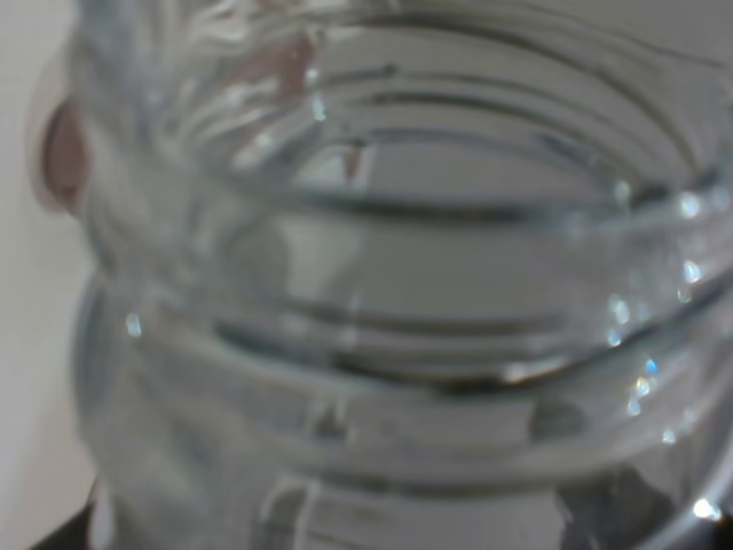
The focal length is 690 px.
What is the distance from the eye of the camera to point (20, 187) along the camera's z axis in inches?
9.42

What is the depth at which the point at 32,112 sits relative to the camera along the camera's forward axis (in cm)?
23.4

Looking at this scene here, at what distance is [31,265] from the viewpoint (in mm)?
260
